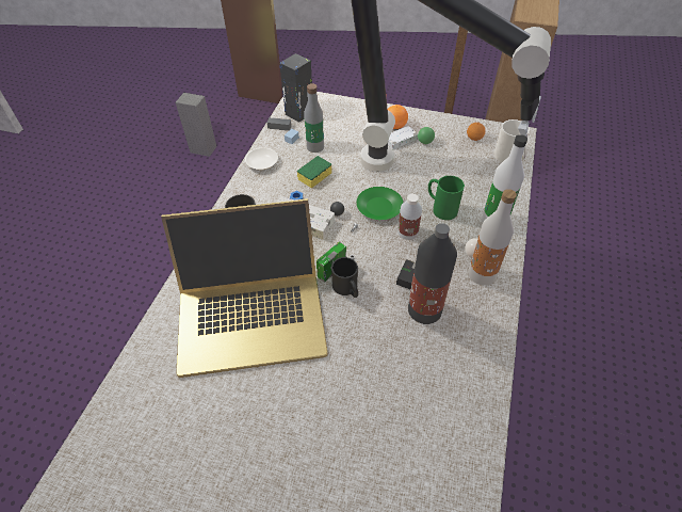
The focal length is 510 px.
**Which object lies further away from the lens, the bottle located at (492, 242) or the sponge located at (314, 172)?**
the sponge

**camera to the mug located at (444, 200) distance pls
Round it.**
1.5 m

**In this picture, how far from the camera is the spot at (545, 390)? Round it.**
2.2 m

